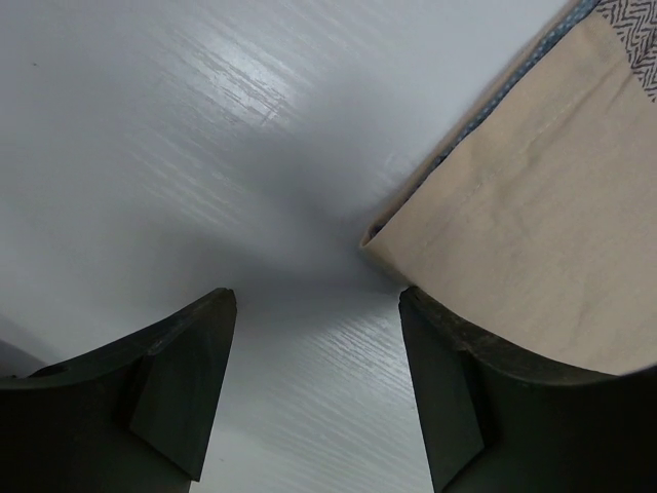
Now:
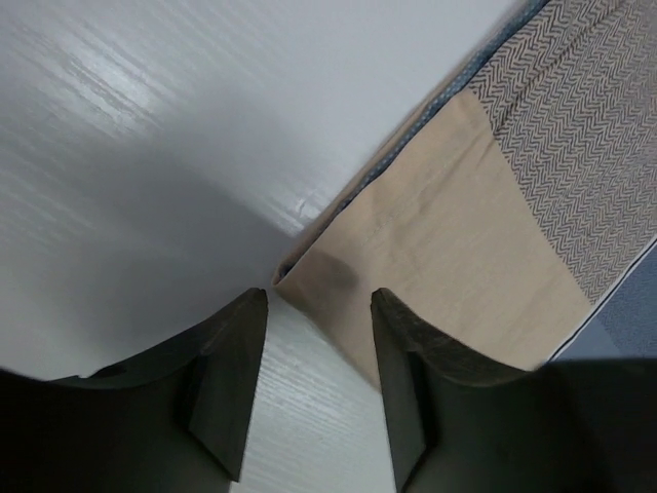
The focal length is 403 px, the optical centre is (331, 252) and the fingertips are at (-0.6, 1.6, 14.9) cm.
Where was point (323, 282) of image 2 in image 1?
[414, 245]
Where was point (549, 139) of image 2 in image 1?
out of view
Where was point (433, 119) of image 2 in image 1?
[547, 56]
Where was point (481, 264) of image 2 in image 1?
[613, 227]
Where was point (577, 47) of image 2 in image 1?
out of view
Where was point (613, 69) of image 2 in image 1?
out of view
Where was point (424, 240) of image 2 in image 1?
[534, 199]
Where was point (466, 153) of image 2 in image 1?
[592, 94]
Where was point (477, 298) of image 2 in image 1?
[607, 270]
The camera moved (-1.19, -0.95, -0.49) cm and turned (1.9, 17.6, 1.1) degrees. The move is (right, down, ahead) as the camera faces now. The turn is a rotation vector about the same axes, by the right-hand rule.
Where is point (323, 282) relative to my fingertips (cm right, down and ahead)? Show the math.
In image 1: (414, 245)
Lens distortion: small
Corrected for the turn = (414, 245) rotated by (-1.9, -17.6, -1.1) degrees = (289, 258)
Disparity in x = 289 − 323 = -34 px
Pixels from centre = 289 − 331 = -42 px
Depth = (focal length × move right − pixels from centre × move ahead) / disparity = (403 × (-1.19) − (-42) × (-0.49)) / (-34) = (-479.57 − 20.58) / (-34) = -500.15 / (-34) = 14.7 cm
Right of the camera = (x − centre x) × depth / focal length = (323 − 331) × 14.7 / 403 = -0.3 cm
Down from the camera = (y − centre y) × depth / focal length = (282 − 252) × 14.7 / 403 = 1.1 cm
Offset = (right, down, depth) − fingertips = (-0.3, 1.1, 14.7) − (-0.6, 1.6, 14.9) = (0.3, -0.5, -0.2) cm
Between the fingers? yes
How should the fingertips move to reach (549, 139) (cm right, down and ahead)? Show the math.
In image 1: out of view, so can't triangulate
Estimated depth ≈ 16.7 cm
Right of the camera ≈ 9.2 cm
Down from the camera ≈ -4.7 cm
Offset = (right, down, depth) − fingertips = (9.2, -4.7, 16.7) − (-0.6, 1.6, 14.9) = (9.8, -6.3, 1.8) cm
Between the fingers? no
